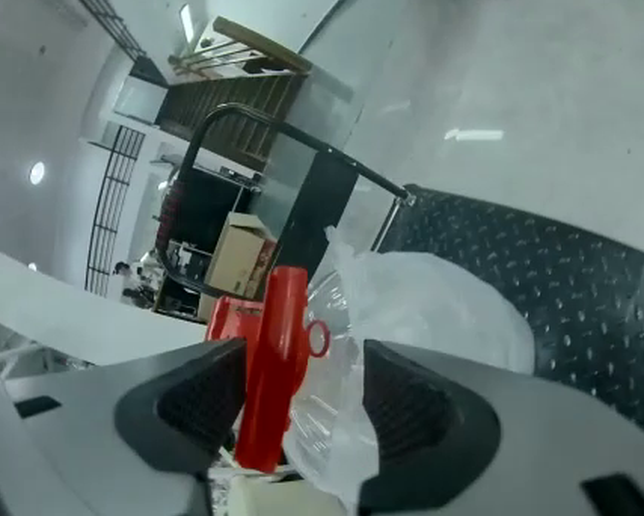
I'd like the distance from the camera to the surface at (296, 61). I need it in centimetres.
approx. 211.2 centimetres
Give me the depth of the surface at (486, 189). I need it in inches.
approx. 26.0 inches
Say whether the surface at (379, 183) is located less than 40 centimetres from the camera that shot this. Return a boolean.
false
